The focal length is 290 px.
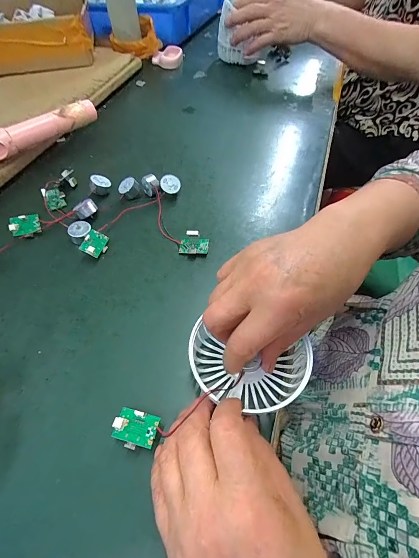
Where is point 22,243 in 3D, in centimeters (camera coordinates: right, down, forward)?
(-20.1, -3.8, 31.7)

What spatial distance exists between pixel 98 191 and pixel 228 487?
13.26 inches

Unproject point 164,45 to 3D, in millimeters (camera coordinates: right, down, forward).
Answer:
(-91, -473, 600)

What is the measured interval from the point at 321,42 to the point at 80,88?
0.42m

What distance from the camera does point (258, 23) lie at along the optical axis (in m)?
0.50

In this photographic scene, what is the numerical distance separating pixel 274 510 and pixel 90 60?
0.66 metres

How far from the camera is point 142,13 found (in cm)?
54.6

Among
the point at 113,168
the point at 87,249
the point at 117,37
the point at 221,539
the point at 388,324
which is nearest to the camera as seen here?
the point at 221,539

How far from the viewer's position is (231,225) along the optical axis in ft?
1.11

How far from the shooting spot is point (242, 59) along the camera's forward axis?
0.56m

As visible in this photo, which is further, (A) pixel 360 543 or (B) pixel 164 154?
(B) pixel 164 154

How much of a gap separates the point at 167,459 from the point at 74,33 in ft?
2.00

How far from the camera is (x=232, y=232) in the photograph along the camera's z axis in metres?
0.33

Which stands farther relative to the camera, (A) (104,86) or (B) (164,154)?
(A) (104,86)

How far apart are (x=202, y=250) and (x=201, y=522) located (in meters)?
0.22

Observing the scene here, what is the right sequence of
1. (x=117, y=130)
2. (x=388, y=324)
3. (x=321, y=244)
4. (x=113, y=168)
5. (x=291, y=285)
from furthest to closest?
1. (x=117, y=130)
2. (x=113, y=168)
3. (x=388, y=324)
4. (x=321, y=244)
5. (x=291, y=285)

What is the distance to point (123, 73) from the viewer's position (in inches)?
19.89

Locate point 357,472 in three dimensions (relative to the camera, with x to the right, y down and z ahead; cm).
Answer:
(11.6, 15.2, 23.0)

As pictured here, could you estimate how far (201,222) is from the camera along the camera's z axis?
13.38 inches

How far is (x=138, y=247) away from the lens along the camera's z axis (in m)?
0.32

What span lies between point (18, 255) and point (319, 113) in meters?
0.48

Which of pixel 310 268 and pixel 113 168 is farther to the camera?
pixel 113 168

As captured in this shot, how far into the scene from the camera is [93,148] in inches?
16.57
